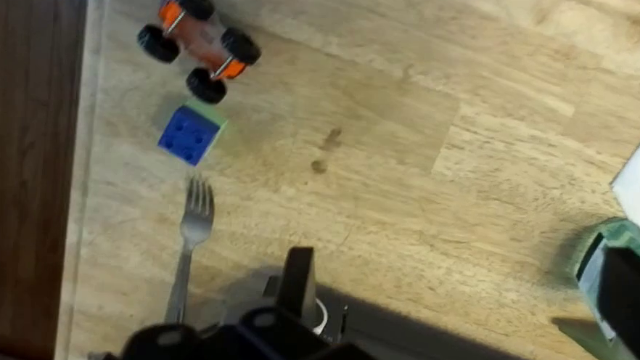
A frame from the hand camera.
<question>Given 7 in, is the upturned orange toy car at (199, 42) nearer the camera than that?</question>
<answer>no</answer>
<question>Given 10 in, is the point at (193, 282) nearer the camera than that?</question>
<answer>no</answer>
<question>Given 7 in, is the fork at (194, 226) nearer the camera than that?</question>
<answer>no</answer>
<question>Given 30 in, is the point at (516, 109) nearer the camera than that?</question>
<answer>yes</answer>
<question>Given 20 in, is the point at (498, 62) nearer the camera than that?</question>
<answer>yes</answer>
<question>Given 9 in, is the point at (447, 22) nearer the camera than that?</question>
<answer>no</answer>
